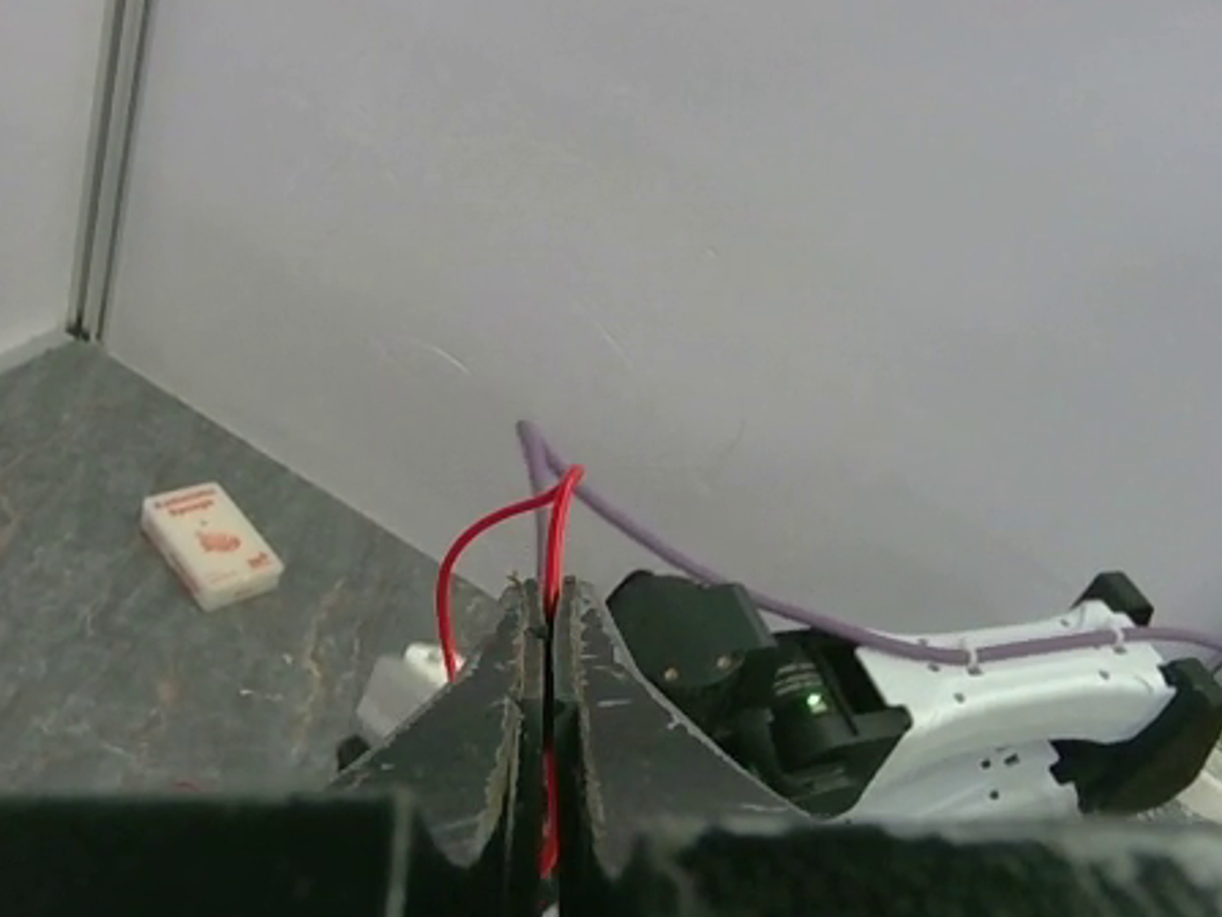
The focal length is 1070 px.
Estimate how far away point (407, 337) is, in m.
0.94
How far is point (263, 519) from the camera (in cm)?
93.9
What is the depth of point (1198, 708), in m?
0.54
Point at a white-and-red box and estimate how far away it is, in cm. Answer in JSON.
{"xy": [225, 560], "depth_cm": 85.1}
